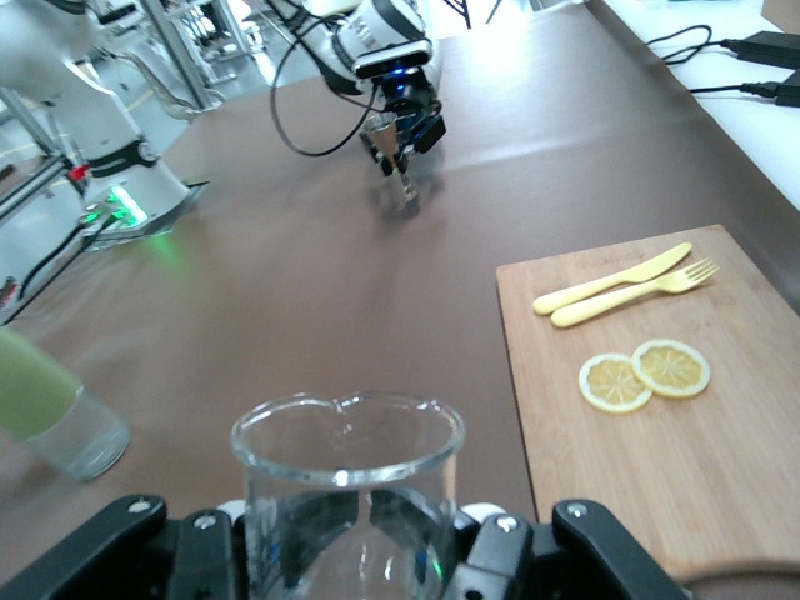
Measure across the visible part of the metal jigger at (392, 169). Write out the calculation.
Actual span ≈ 14.4 cm
Edge pixels: (378, 113), (402, 206)
Span in pixels = √((402 − 378)² + (206 − 113)²) = 96 px
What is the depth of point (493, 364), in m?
0.479
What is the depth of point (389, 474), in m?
0.107
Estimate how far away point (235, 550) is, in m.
0.104
